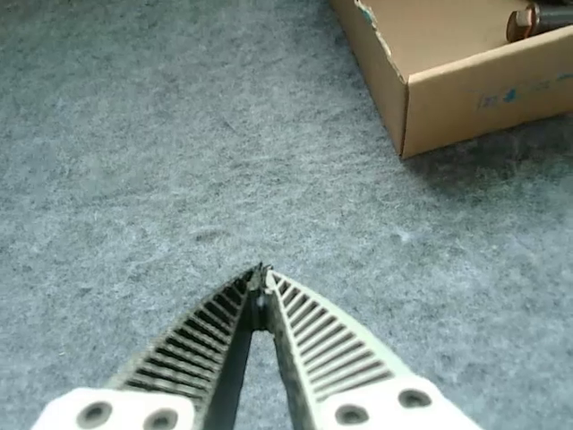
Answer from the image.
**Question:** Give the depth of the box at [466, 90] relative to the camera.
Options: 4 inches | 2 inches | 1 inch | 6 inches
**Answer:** 6 inches

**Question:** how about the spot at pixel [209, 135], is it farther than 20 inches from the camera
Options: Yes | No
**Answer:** No

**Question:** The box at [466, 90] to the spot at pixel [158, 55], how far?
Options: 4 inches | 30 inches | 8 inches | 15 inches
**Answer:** 8 inches

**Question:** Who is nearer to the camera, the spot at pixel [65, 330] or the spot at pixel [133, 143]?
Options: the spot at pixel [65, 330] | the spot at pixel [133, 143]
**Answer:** the spot at pixel [65, 330]

